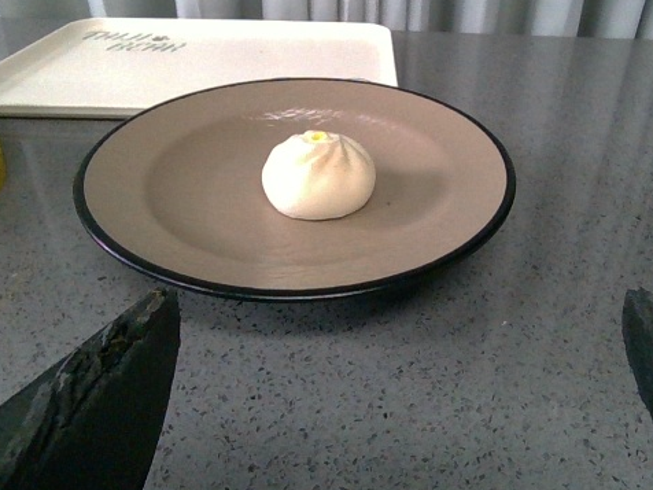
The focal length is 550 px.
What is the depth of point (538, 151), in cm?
40.6
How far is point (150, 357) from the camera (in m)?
0.087
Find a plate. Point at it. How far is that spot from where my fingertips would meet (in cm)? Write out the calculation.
Where the fingertips would meet: pixel (387, 305), depth ≈ 10.0 cm
Plate: pixel (169, 195), depth ≈ 29.2 cm
Forward = object depth - fingertip depth = 29.2 - 10.0 = 19.2 cm
Right of the fingertips ≈ -10.2 cm
Down from the fingertips ≈ -1.5 cm
Total distance = sqrt(forward^2 + right^2 + down^2) = sqrt(19.2^2 + (-10.2)^2 + (-1.5)^2) = 21.8 cm
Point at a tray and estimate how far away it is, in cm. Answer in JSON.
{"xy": [99, 66], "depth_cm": 55.8}
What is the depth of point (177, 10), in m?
0.732
